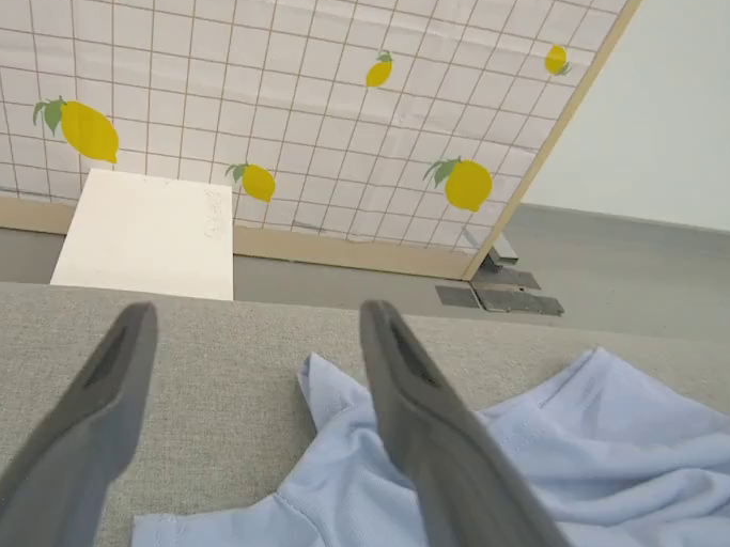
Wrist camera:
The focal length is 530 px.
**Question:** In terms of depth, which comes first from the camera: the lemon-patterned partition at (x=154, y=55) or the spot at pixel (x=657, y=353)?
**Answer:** spot at pixel (x=657, y=353)

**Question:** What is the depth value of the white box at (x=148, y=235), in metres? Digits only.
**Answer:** 0.629

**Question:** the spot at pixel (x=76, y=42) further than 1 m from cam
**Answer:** no

